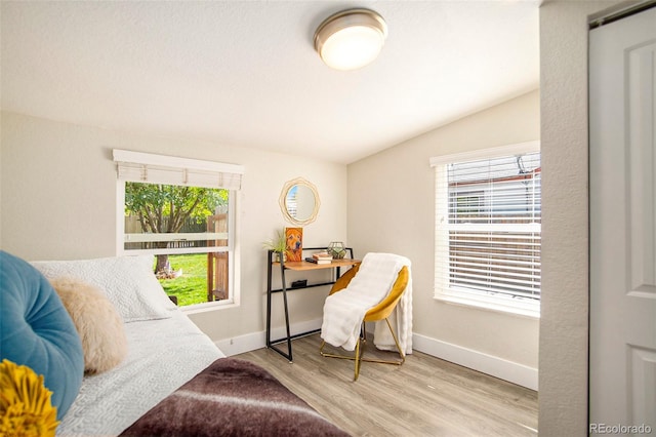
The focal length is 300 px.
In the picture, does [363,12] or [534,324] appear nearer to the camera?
[363,12]

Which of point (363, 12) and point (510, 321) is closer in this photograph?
point (363, 12)

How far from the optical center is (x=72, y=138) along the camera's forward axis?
220 cm

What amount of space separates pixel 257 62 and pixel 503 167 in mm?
2193

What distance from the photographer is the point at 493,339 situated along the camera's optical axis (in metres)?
2.62

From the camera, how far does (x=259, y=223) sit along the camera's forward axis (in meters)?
3.14

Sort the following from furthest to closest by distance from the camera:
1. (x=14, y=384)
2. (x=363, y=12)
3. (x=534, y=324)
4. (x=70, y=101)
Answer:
(x=534, y=324) → (x=70, y=101) → (x=363, y=12) → (x=14, y=384)

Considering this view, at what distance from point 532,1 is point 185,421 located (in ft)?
7.33

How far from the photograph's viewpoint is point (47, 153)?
2.10 meters

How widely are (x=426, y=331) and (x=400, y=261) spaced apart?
0.82 meters

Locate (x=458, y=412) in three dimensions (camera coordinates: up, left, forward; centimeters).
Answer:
(-134, -90, 206)

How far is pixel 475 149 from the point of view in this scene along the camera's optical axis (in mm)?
2768

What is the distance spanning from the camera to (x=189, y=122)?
2406mm

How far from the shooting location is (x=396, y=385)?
2395 mm

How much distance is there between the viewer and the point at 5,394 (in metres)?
0.59

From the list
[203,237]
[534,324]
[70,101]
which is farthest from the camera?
[203,237]

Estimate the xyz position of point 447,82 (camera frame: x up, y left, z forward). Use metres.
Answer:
(0.98, -0.86, 2.16)

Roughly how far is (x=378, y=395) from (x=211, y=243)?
2.00 meters

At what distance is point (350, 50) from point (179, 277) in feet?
7.88

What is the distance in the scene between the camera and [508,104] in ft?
8.46

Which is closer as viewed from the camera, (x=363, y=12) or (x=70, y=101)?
(x=363, y=12)

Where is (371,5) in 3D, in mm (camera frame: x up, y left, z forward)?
(1035, -212, 1458)

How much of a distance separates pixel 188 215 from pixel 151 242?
387 mm
